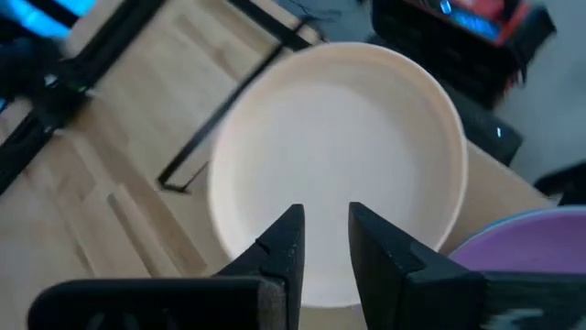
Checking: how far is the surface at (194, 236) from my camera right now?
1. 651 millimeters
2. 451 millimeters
2.

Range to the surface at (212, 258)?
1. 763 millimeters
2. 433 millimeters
2.

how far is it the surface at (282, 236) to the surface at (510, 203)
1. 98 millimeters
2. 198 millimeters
2.

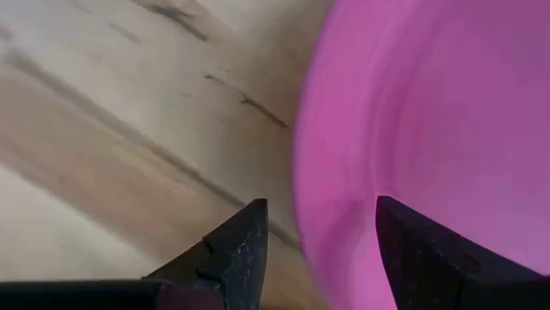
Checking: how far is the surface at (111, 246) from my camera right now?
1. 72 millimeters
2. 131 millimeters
2.

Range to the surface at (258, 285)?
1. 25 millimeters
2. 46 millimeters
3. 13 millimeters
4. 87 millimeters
4.

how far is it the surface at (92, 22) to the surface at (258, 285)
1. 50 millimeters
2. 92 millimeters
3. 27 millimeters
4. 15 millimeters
2.

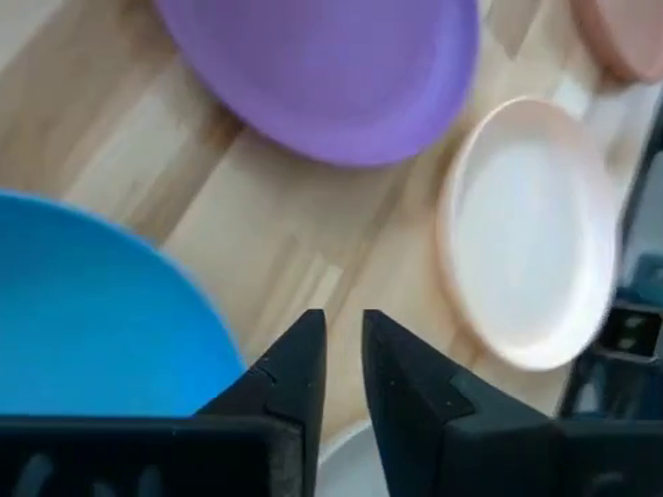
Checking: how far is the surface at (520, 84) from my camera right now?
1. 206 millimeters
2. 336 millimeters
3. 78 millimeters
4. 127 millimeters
2.

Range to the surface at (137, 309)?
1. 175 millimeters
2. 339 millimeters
1.

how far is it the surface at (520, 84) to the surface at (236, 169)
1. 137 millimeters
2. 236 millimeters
2.

